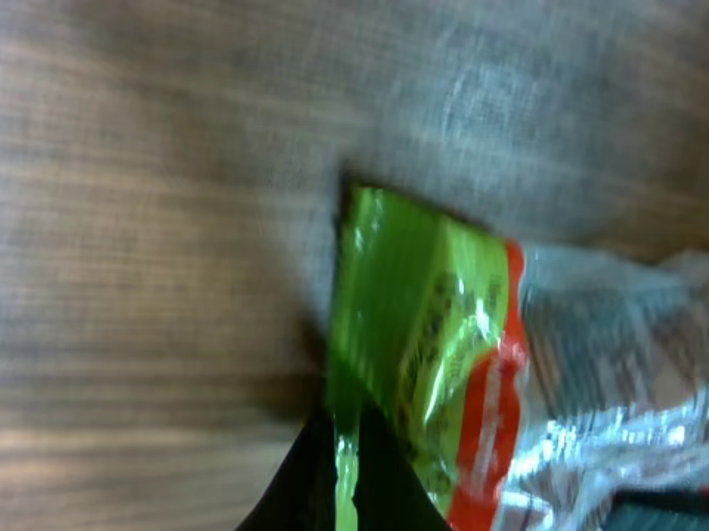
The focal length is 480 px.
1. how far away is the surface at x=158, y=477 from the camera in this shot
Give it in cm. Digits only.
9.0
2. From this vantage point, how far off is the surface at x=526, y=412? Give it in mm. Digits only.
87
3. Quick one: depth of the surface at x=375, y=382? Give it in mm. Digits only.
85
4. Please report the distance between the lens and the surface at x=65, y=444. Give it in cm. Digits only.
7.7
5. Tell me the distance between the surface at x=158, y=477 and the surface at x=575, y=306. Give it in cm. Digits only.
8.8
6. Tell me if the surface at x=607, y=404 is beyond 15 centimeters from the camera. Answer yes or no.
No.
